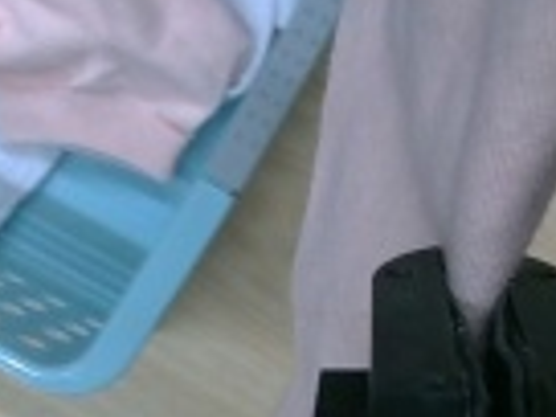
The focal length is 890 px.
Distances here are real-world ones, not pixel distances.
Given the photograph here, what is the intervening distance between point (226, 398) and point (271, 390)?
1.6 centimetres

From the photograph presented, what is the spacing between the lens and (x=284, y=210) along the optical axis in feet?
1.004

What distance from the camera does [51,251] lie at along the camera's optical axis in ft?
1.016

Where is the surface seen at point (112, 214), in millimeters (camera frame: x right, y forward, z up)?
(-54, 309, -3)

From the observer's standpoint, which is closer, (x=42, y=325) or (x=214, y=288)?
(x=42, y=325)

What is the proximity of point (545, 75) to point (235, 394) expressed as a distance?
236 mm

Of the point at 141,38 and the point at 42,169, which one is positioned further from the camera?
the point at 42,169

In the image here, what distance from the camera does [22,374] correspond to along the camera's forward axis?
0.224m

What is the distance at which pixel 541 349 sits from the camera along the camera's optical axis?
0.270 feet

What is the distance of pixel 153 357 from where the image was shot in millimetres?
307

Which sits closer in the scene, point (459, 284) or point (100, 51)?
point (459, 284)

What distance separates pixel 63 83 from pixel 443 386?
0.232 meters

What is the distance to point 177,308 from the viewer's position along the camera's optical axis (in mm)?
308

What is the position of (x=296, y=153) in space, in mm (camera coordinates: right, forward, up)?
(7, 307, 18)

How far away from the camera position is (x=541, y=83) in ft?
0.275

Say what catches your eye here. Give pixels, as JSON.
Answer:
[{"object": "sock", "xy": [464, 42]}]

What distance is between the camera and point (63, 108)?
0.292 meters

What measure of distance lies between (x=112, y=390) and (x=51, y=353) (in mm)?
78
